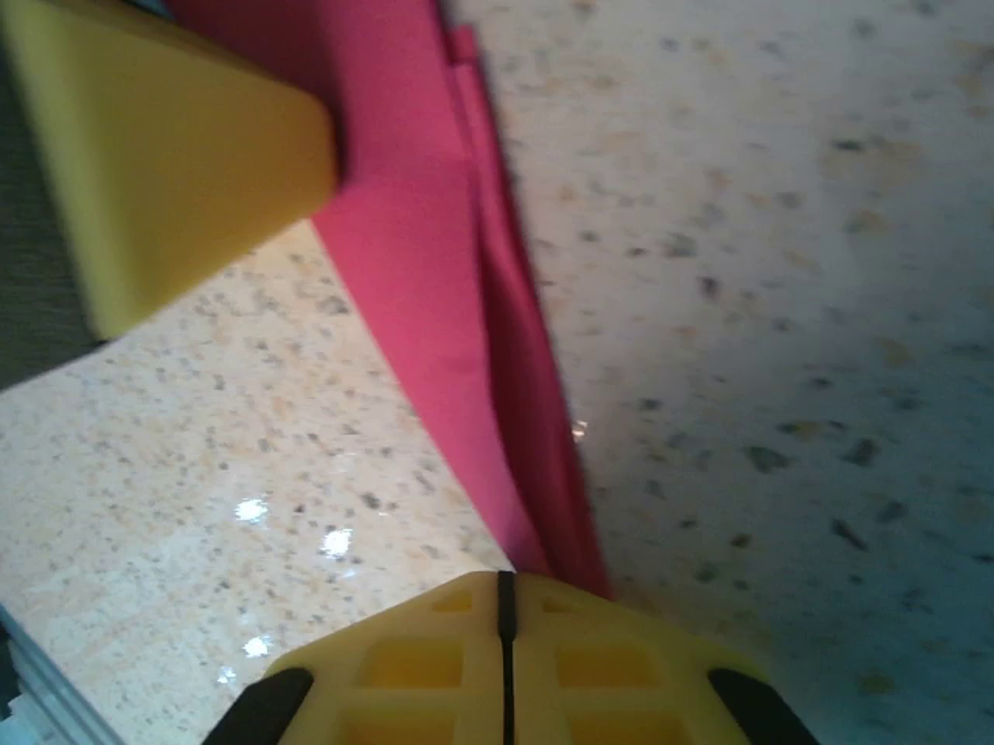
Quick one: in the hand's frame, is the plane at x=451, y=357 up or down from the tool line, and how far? Shift 3.5 cm up.
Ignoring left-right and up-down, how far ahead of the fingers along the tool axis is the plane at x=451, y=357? Around 1.5 cm to go.
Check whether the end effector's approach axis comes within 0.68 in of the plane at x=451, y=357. nope
